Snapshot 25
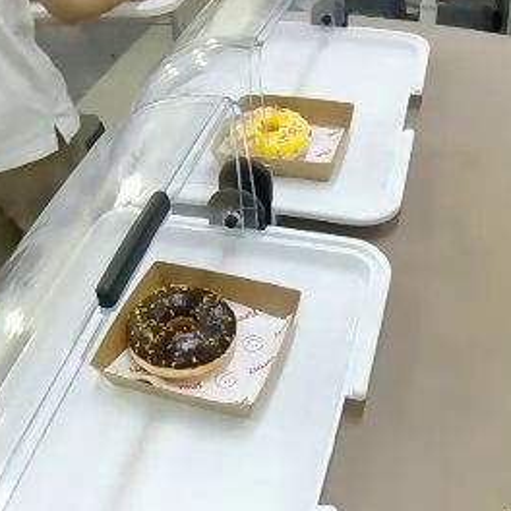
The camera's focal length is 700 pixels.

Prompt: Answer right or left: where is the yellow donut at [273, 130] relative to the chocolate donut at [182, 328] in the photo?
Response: Right.

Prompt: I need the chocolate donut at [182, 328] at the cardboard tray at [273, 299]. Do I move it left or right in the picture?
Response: Right.

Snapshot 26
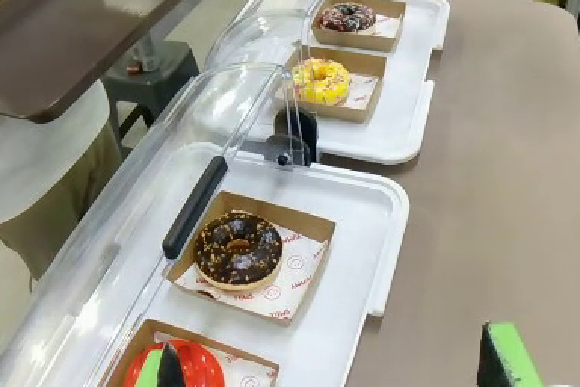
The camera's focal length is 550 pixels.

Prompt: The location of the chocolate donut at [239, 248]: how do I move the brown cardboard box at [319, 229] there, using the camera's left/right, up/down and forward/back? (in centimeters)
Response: Left by 8.4cm; down by 1.8cm; back by 2.8cm.

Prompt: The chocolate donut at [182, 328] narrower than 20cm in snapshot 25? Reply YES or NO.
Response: YES.

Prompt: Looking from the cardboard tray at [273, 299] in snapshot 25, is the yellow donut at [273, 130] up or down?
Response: Up.

